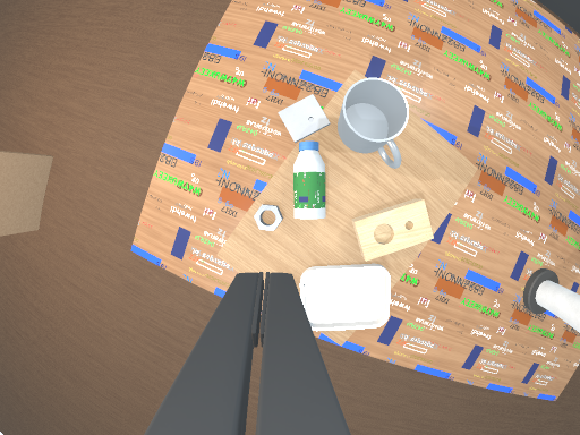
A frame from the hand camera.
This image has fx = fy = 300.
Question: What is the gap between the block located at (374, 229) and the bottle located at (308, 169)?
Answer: Approx. 4.1 centimetres.

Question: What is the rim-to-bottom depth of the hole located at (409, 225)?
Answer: Approx. 2.6 centimetres.

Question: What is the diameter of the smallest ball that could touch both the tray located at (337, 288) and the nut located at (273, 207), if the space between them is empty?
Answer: Approx. 8.1 centimetres.

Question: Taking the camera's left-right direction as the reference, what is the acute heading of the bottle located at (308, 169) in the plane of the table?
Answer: Approx. 89 degrees.

